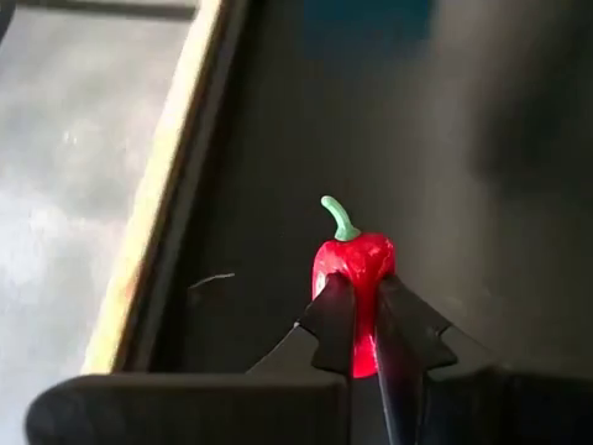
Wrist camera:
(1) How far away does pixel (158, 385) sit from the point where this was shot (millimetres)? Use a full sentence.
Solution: From the look of it, pixel (158, 385) is 35 millimetres from the camera.
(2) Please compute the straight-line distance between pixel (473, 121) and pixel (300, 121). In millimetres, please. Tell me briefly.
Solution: Straight-line distance, pixel (473, 121) to pixel (300, 121): 100 millimetres.
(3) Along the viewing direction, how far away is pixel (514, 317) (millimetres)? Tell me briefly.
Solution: The depth of pixel (514, 317) is 188 millimetres.
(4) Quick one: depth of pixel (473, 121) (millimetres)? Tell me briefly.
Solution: The camera is separated from pixel (473, 121) by 221 millimetres.
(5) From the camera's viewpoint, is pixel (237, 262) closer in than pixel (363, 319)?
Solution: No
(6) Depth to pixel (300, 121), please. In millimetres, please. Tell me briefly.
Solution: In camera coordinates, pixel (300, 121) has a depth of 238 millimetres.
